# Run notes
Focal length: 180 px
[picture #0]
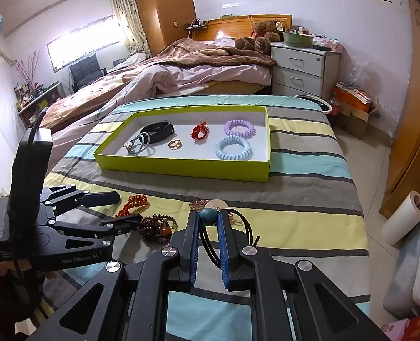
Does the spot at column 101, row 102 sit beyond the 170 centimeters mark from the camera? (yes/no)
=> No.
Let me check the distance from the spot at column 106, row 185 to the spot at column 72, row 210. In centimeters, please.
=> About 7.4 centimeters apart.
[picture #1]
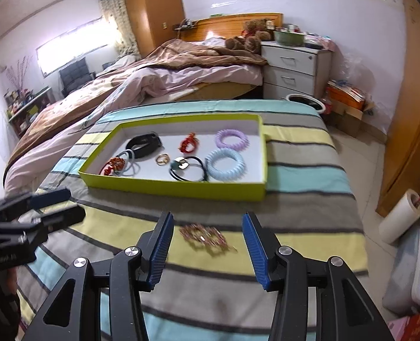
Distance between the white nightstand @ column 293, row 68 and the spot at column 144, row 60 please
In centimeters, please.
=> Looks like 170.2 centimeters.
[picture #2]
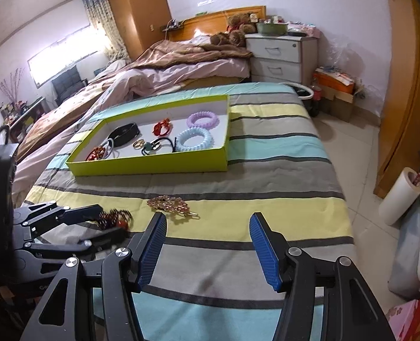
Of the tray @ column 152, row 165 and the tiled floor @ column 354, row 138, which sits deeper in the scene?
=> That's the tiled floor.
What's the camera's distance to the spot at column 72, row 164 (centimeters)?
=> Somewhere near 24.0 centimeters.
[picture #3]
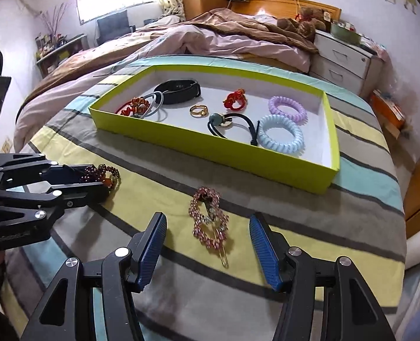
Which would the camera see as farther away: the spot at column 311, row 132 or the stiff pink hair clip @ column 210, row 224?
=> It's the spot at column 311, row 132.
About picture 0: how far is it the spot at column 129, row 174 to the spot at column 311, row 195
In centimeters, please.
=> Roughly 25.8 centimeters in a straight line.
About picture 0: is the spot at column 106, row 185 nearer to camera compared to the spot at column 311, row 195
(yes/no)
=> No.
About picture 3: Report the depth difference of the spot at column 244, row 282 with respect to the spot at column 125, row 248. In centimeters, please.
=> 2.4 centimeters more distance.
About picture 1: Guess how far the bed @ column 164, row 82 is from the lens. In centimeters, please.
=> It's about 82.6 centimeters away.
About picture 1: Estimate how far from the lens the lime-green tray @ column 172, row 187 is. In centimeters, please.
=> Depth: 20.4 centimeters.
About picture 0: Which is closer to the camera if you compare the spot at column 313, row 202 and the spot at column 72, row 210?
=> The spot at column 313, row 202 is the nearer one.
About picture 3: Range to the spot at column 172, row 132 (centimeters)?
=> Approximately 15.1 centimeters.
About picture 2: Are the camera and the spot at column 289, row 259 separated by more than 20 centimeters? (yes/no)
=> No.
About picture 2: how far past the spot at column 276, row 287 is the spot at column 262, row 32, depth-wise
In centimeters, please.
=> Estimated 81.0 centimeters.
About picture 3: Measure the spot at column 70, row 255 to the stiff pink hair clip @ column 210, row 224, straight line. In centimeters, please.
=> Looks like 12.5 centimeters.
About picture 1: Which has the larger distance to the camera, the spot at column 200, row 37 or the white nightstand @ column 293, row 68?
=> My answer is the spot at column 200, row 37.
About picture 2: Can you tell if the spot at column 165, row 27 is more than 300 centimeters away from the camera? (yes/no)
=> No.
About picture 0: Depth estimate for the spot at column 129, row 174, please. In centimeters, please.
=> Maybe 26.2 centimeters.
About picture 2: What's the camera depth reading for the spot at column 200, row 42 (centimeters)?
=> 142.6 centimeters.
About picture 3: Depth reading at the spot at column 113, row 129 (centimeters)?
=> I'd say 19.3 centimeters.
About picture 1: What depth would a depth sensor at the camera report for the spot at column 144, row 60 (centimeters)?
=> That's 177.8 centimeters.
